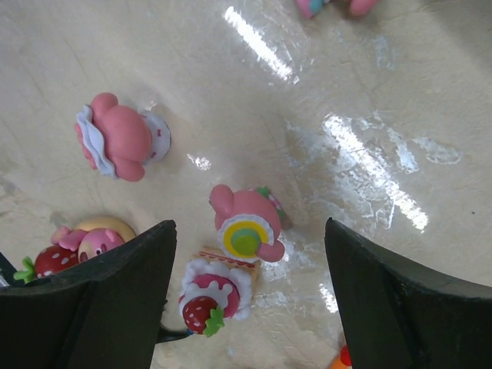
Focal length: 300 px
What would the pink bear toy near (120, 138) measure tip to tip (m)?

0.064 metres

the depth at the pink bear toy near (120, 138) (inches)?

7.2 inches

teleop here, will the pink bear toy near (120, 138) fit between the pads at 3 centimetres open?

no

